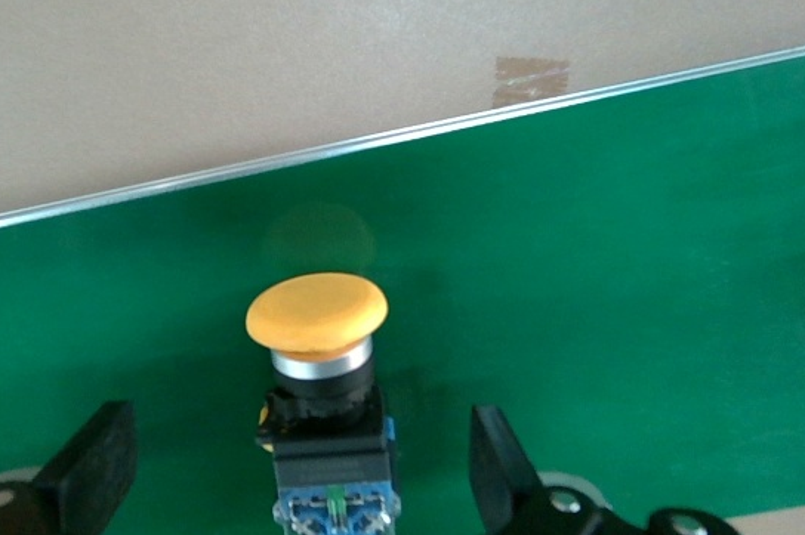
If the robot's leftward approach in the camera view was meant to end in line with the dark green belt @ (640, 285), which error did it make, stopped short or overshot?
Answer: overshot
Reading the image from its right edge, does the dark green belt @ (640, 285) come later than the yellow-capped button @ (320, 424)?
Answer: no
